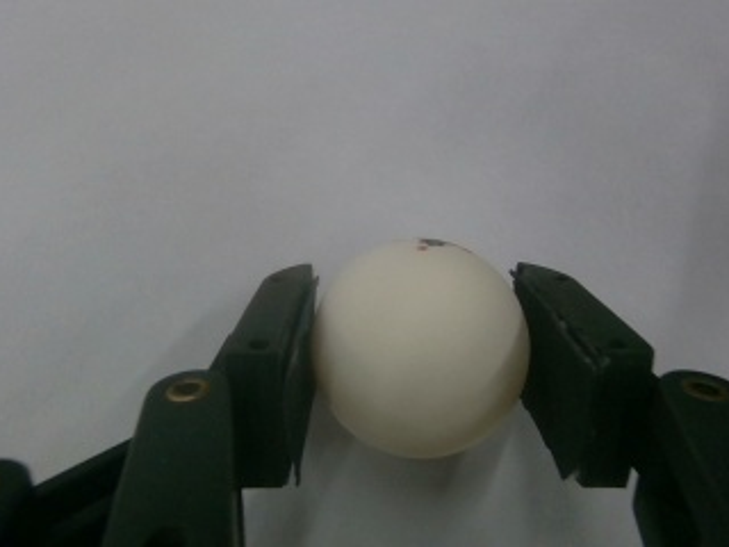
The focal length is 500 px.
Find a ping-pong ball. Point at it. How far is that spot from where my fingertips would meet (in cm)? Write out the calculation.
Where the fingertips would meet: pixel (407, 306), depth ≈ 11.4 cm
Ping-pong ball: pixel (420, 336), depth ≈ 6.8 cm
Ahead = object depth − fingertip depth = 6.8 − 11.4 = -4.6 cm
Right of the fingertips ≈ -0.2 cm
Down from the fingertips ≈ 0.1 cm
Distance = √(ahead² + right² + down²) = √((-4.6)² + (-0.2)² + 0.1²) = 4.6 cm
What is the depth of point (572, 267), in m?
0.135
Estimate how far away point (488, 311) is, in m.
0.072
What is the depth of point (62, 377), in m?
0.103
